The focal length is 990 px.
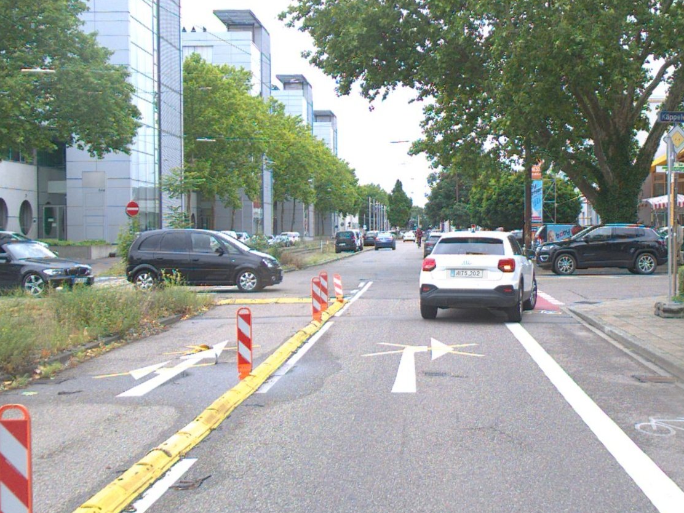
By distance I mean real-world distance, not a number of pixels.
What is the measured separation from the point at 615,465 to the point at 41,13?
48.3m

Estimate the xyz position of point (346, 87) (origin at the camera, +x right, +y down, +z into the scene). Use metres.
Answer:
(0.18, -6.13, 37.81)

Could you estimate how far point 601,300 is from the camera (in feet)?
73.9

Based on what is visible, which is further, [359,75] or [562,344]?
[359,75]

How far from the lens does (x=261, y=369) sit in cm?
1119

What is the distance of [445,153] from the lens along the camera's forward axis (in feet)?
138

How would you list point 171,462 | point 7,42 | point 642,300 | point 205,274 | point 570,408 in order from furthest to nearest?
point 7,42
point 205,274
point 642,300
point 570,408
point 171,462

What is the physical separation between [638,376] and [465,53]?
28911 millimetres

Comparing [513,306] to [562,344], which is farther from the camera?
[513,306]

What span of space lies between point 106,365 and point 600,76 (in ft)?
73.9

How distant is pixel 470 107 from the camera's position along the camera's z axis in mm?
43117

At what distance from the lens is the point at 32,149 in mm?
49823

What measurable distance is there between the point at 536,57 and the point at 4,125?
27234 mm

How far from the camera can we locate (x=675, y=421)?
8348 millimetres

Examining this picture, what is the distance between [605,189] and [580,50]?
876 centimetres

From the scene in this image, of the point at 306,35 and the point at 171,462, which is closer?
the point at 171,462

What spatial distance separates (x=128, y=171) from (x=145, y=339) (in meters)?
60.0

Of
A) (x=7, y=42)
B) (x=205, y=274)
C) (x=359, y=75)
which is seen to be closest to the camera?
(x=205, y=274)

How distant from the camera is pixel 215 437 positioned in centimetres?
789

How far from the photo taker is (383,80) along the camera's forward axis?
36.3 meters

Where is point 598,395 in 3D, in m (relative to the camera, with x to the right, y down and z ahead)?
(2.54, 1.31, 9.70)

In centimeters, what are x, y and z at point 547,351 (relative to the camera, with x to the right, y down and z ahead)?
(276, 122, 1319)

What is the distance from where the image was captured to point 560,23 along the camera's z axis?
99.9 ft
